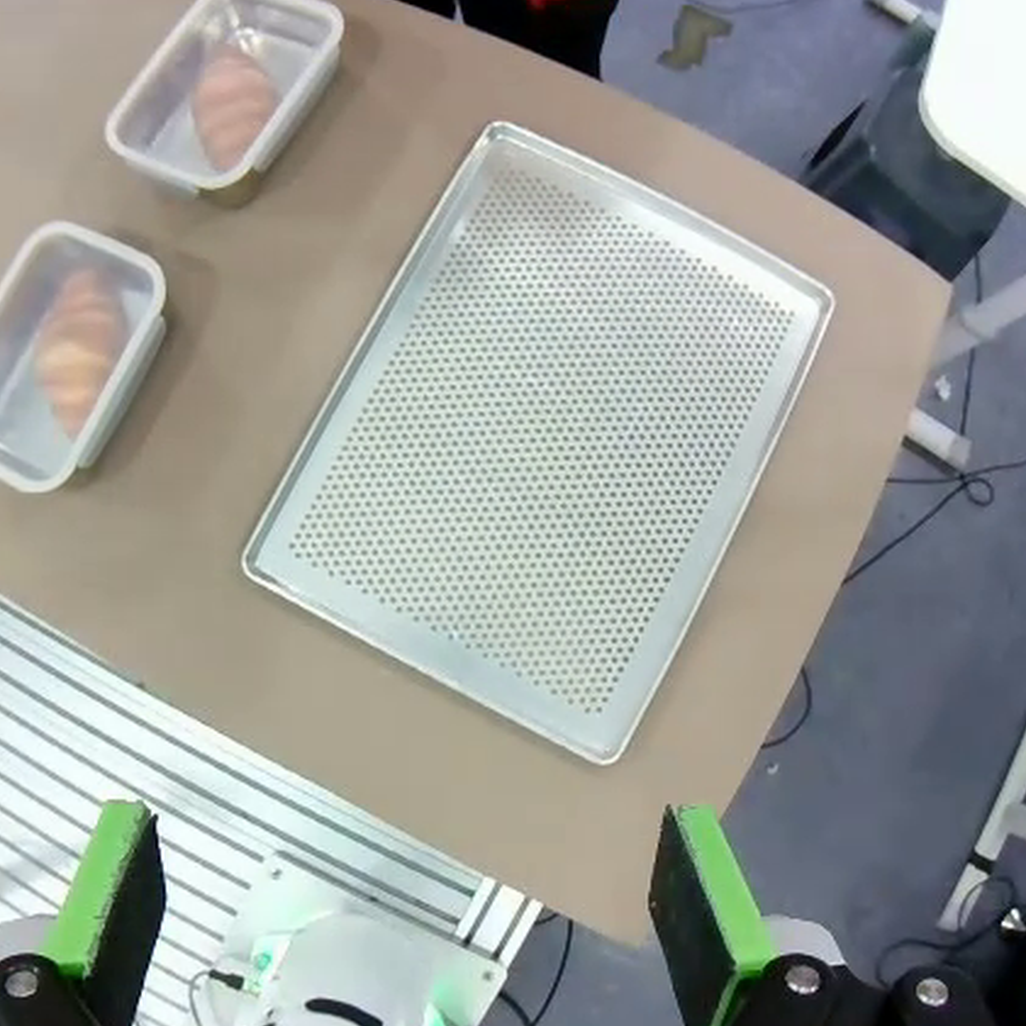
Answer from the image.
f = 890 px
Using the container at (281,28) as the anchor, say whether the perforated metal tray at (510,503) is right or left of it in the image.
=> right
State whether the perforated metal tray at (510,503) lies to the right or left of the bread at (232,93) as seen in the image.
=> right
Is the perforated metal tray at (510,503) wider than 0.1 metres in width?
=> yes
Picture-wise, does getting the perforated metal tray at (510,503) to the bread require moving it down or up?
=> up
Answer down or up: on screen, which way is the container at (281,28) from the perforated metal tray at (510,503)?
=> up
